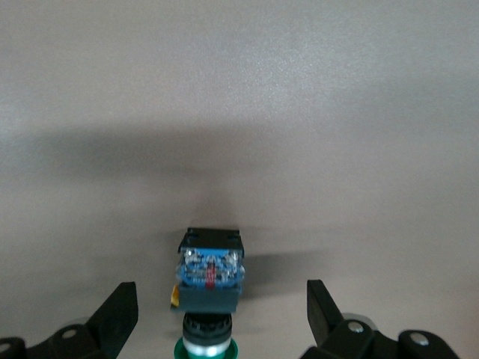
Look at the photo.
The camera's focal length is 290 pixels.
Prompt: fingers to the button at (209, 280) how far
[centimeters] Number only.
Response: 1.2

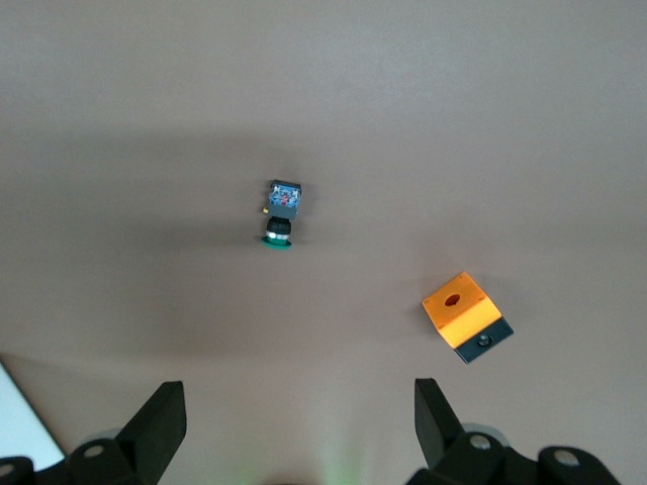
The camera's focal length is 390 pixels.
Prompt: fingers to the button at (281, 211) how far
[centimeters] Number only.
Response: 31.0

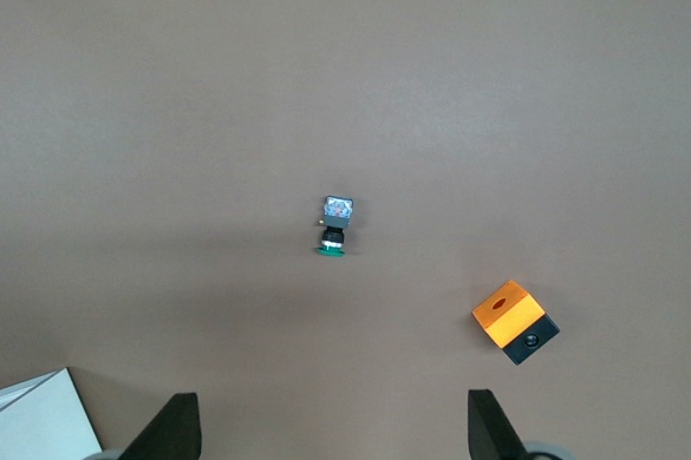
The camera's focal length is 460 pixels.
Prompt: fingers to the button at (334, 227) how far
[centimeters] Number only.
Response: 44.5

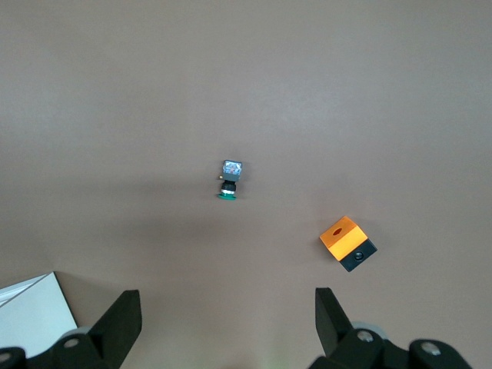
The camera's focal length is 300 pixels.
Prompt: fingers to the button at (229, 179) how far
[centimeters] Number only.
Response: 43.8

